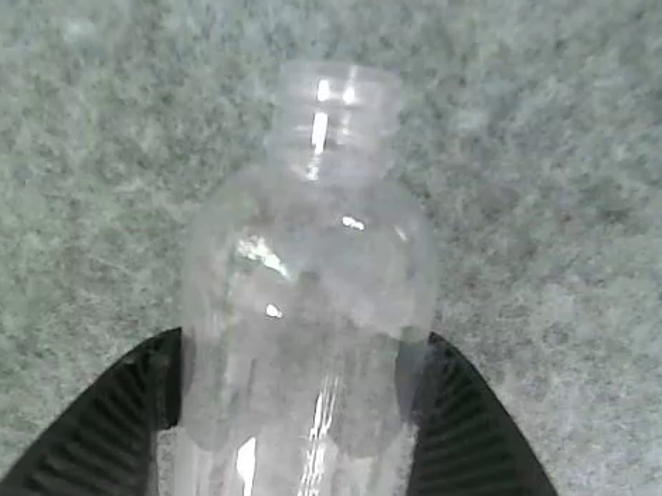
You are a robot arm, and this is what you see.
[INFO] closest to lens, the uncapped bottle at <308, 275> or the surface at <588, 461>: the uncapped bottle at <308, 275>
